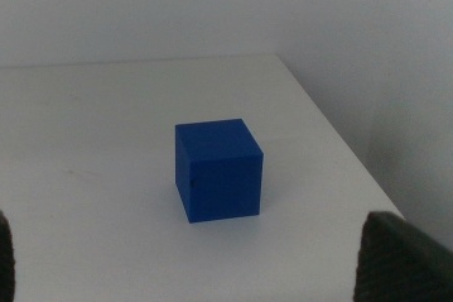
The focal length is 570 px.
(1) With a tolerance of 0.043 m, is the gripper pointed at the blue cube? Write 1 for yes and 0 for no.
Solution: 0
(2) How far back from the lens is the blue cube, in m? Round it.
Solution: 0.39 m
